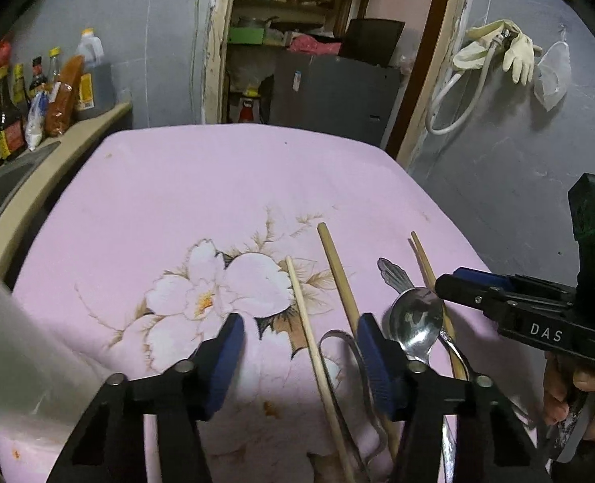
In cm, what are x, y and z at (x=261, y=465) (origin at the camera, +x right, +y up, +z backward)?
(-1.8, -10.7, -8.1)

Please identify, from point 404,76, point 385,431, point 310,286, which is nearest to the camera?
point 385,431

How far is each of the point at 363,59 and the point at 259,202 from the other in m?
1.33

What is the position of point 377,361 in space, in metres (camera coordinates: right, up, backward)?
(0.031, -0.046, -0.083)

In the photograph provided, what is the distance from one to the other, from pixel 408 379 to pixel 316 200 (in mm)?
193

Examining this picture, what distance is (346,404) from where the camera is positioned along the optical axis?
0.376ft

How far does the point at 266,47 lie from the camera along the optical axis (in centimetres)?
138.3

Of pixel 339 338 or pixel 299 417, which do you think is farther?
pixel 339 338

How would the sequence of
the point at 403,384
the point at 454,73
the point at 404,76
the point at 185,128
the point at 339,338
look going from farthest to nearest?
the point at 404,76 > the point at 454,73 > the point at 185,128 > the point at 339,338 > the point at 403,384

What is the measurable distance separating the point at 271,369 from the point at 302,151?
26.0cm

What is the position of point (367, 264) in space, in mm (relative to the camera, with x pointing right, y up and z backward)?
(56, -19, -193)

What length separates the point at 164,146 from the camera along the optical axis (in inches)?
10.55

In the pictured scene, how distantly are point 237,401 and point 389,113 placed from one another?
1.34 metres

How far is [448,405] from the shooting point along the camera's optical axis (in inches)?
2.11

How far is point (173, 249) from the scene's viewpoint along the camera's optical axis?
16.8cm

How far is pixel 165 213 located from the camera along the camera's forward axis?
192 millimetres

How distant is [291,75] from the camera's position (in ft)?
3.29

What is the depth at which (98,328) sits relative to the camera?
113 mm

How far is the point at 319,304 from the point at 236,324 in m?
0.07

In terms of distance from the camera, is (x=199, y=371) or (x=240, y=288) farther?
(x=240, y=288)

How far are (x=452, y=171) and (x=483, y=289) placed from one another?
0.85m

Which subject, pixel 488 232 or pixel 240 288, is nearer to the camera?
pixel 240 288

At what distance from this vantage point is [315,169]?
27.8 cm
